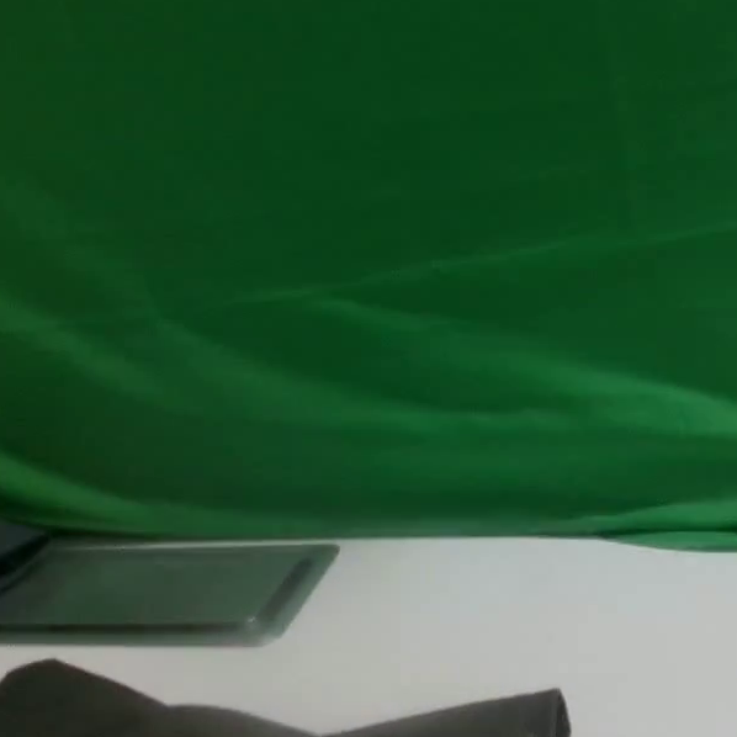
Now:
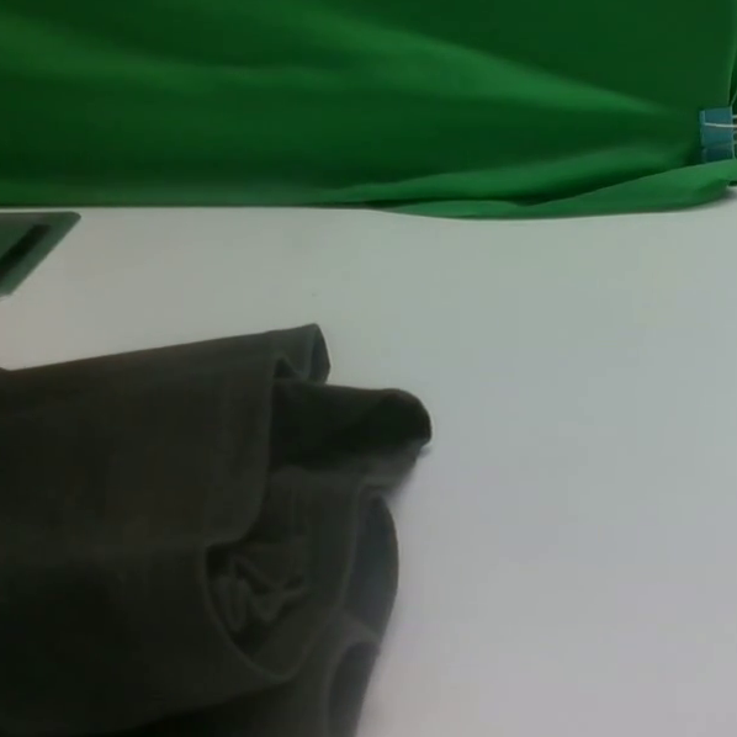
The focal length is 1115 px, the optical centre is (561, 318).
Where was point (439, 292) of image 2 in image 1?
[670, 638]
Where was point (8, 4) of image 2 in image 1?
[290, 366]
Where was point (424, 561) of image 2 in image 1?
out of view
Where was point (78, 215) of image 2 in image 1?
[337, 547]
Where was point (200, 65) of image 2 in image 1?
[448, 412]
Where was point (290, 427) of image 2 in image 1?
out of view
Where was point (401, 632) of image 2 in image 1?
out of view
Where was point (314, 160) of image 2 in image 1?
[548, 494]
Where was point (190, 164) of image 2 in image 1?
[436, 499]
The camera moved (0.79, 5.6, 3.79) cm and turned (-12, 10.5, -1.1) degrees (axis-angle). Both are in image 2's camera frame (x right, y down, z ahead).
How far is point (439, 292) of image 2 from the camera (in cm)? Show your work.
Match in image 1: (670, 638)
Lens distortion: small
Corrected for the turn = (670, 638) rotated by (12, -10.5, 1.1) degrees = (460, 396)
Shift in y = 396 - 292 = 104 px
Pixels from centre = 396 - 318 = 78 px
Depth = (focal length * move down - pixels from centre * move ahead) / shift = (1115 * 5.6 - 78 * 3.79) / 104 = (6244 - 295.62) / 104 = 5948.38 / 104 = 57.2 cm
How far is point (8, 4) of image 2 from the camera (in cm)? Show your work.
Match in image 1: (290, 366)
Lens distortion: small
Corrected for the turn = (290, 366) rotated by (12, -10.5, 1.1) degrees = (56, 118)
Shift in y = 118 - 4 = 114 px
Pixels from centre = 118 - 318 = -200 px
Depth = (focal length * move down - pixels from centre * move ahead) / shift = (1115 * 5.6 - (-200) * 3.79) / 114 = (6244 - (-758)) / 114 = 7002 / 114 = 61.4 cm
